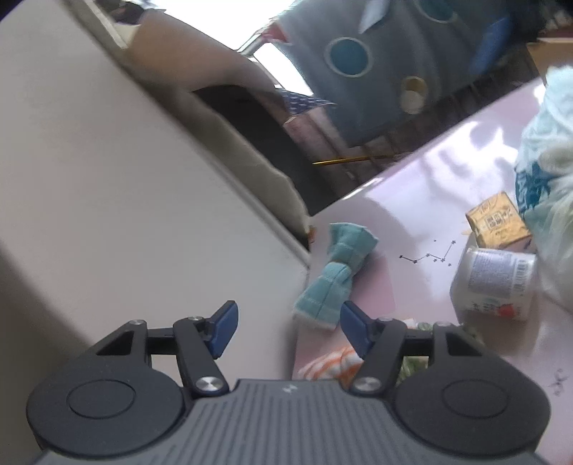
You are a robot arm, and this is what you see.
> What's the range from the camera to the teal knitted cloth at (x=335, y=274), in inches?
12.4 inches.
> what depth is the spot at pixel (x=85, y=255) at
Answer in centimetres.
18.9 centimetres.
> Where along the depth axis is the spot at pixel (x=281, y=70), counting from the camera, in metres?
1.232 metres.
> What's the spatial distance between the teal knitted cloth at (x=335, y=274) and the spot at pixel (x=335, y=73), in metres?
1.194 metres.
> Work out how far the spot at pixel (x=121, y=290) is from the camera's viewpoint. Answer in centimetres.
20.0 centimetres.
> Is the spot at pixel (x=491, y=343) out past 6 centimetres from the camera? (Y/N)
Y.
